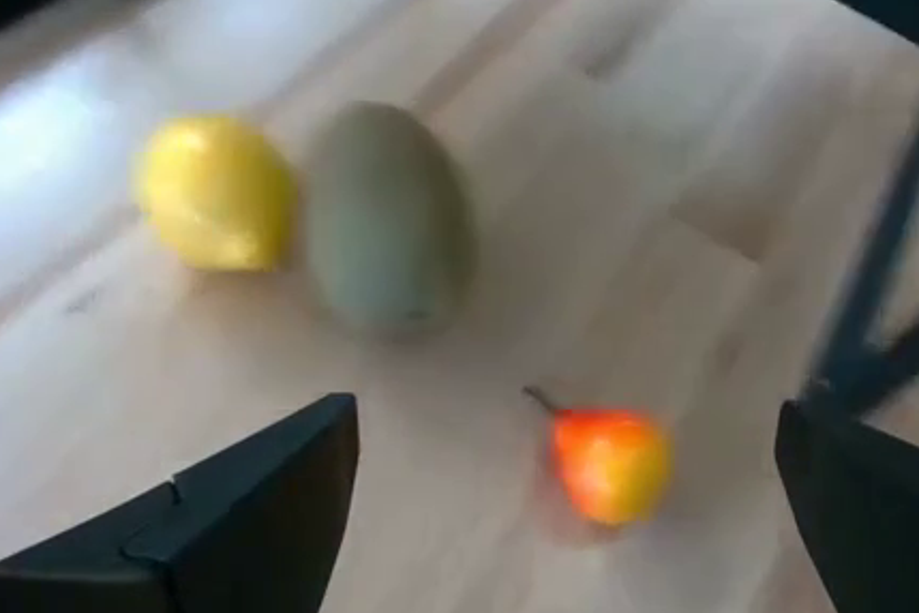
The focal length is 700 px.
Projected onto the approach axis, the distance from the fingertips to the brownish-green kiwi at x=388, y=217 comes to 3.5 inches.
For the fingers to line up with the small orange-red pear at x=609, y=464, the hand should shift 0.6 inches to the right.
You point straight at the yellow lemon at x=215, y=191 after moving 3.6 inches to the left and 0.9 inches up.
Compared with the jaws, the brownish-green kiwi at x=388, y=217 is off to the left.
